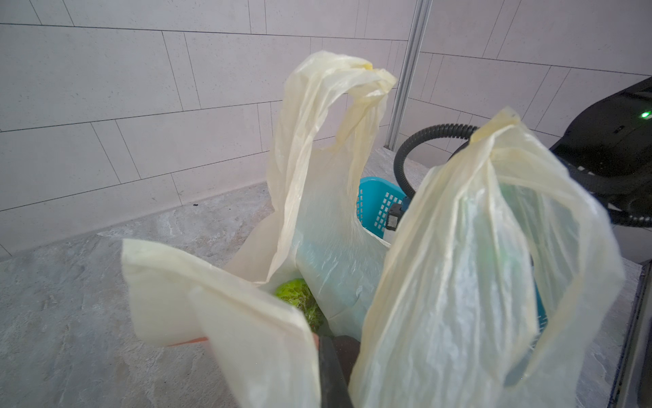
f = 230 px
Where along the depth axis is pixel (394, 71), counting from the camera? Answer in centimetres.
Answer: About 74.1 cm.
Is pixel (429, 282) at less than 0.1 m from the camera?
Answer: Yes.
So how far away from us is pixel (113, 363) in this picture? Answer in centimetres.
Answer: About 28.6 cm.
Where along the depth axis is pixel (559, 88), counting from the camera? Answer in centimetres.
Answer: About 51.8 cm.
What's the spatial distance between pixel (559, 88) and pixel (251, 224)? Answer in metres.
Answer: About 0.751 m.
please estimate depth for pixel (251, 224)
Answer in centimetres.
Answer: About 48.4 cm.
